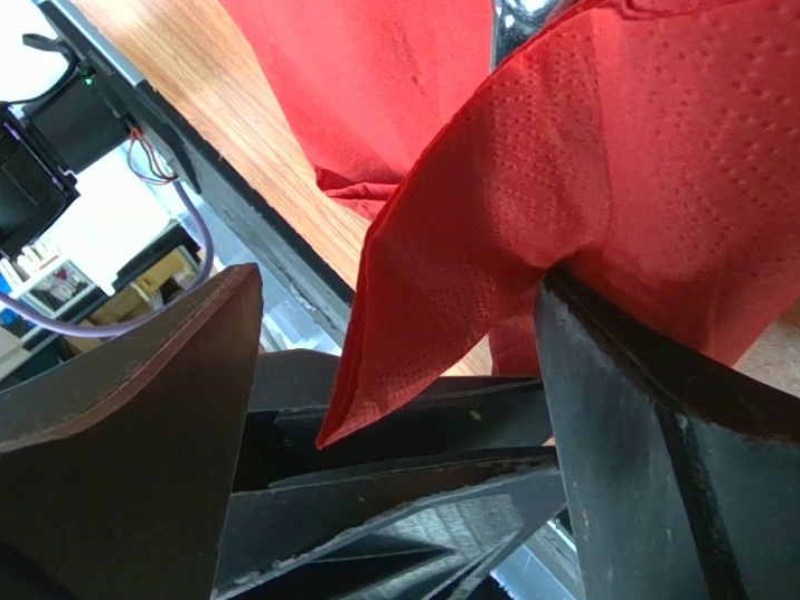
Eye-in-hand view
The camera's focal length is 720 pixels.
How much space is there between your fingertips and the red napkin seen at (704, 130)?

0.082 m

